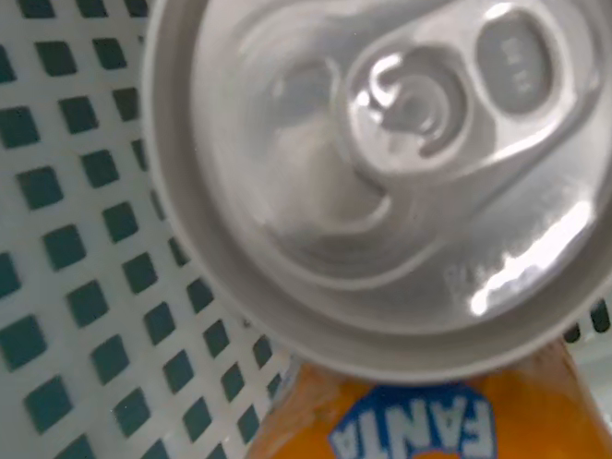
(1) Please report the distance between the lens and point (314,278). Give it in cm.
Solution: 6.9 cm
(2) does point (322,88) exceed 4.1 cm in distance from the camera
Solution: yep
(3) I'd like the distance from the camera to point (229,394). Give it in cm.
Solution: 15.5 cm
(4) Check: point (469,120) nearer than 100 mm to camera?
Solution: yep
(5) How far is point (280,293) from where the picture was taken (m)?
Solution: 0.070 m
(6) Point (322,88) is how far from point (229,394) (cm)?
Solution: 10.5 cm
